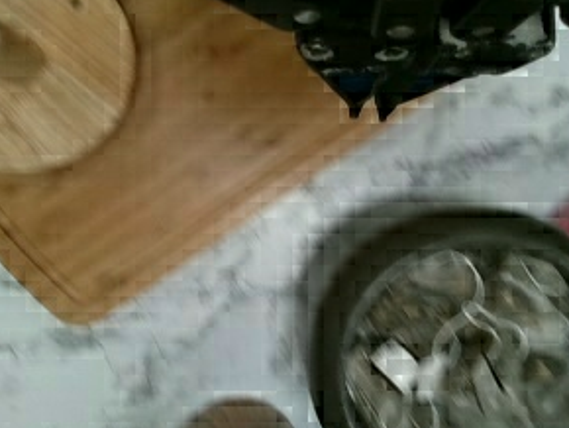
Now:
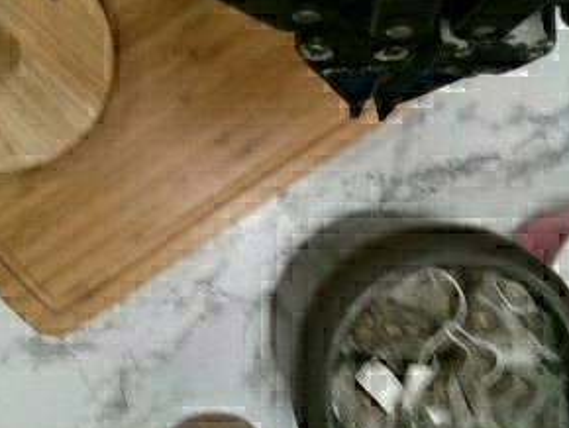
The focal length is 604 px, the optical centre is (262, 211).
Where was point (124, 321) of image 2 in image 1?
[149, 310]
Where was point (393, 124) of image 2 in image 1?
[425, 109]
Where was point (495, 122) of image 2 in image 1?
[532, 105]
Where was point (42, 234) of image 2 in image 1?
[67, 231]
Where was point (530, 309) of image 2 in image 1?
[561, 289]
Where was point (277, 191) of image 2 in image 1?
[300, 181]
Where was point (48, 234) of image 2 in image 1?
[73, 231]
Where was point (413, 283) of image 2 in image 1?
[433, 267]
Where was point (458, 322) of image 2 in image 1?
[480, 305]
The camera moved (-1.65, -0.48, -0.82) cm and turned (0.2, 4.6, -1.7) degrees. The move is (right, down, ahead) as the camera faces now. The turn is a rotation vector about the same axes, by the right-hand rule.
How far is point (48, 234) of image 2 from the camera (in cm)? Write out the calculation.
Same point in image 1: (73, 231)
Lens distortion: small
Without the rotation = (73, 231) rotated by (-0.2, -4.6, 1.7) degrees = (18, 227)
Parallax in x = 18 - 48 = -30 px
Pixels from centre = 18 - 262 = -244 px
Depth = (focal length × move right - pixels from centre × move ahead) / parallax = (604 × (-1.65) - (-244) × (-0.82)) / (-30) = (-996.6 - 200.08) / (-30) = -1196.68 / (-30) = 39.9 cm
